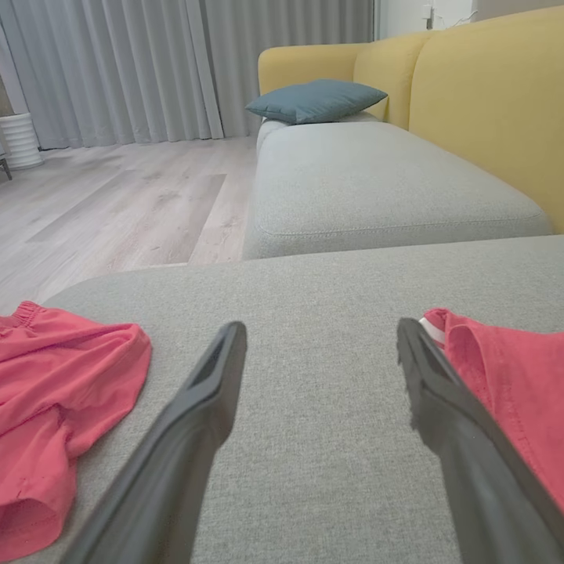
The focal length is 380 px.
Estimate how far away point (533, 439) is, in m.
0.192
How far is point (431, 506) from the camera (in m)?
0.202
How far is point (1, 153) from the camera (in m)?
2.420
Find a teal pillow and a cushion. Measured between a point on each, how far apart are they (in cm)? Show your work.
Teal pillow: at (321, 100), depth ≈ 159.8 cm
Cushion: at (324, 494), depth ≈ 21.0 cm
Difference in the image plane ≈ 94.2 cm
Depth difference = 159.8 - 21.0 = 138.8 cm
Straight-line distance = √(difference in the image plane² + depth difference²) = √(94.2² + 138.8²) = 167.7 cm
